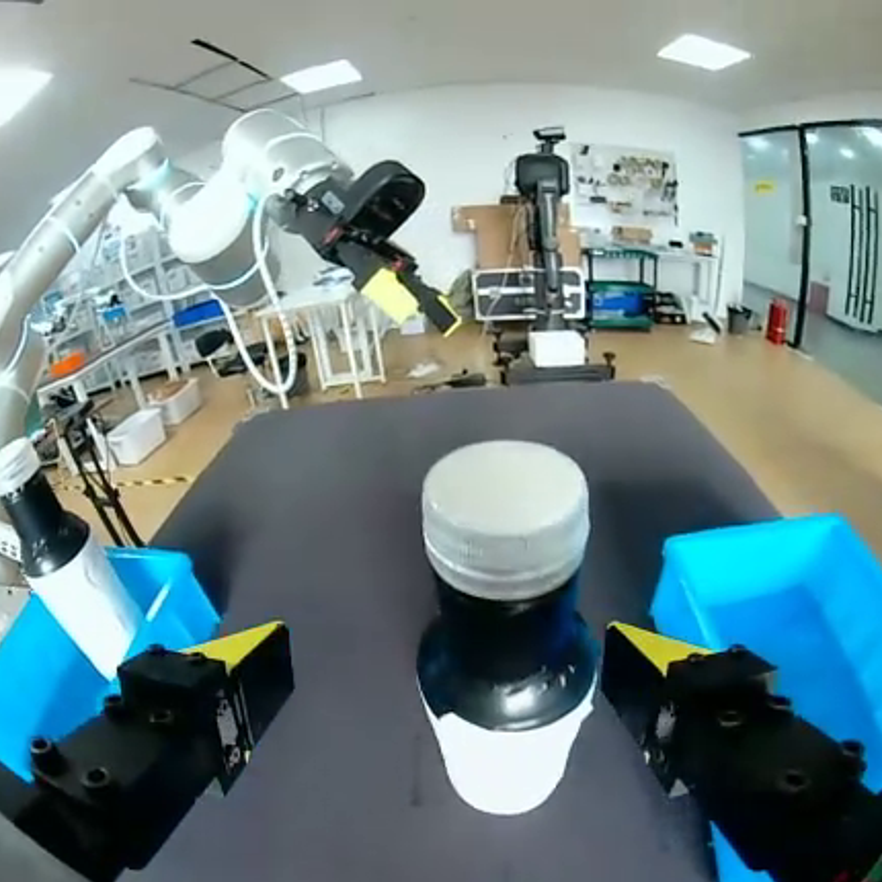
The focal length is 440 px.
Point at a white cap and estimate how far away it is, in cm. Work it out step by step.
Location: (505, 503)
Edges: (423, 520), (587, 520)
Size in the image = 587 - 423 = 164 px
Real size ≈ 3.7 cm
Depth = focal length × real size / size in the image = 440 × 3.7 / 164 = 9.9 cm
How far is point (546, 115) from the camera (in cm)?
307.2
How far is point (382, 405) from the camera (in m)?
0.64
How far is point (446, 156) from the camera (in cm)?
334.5
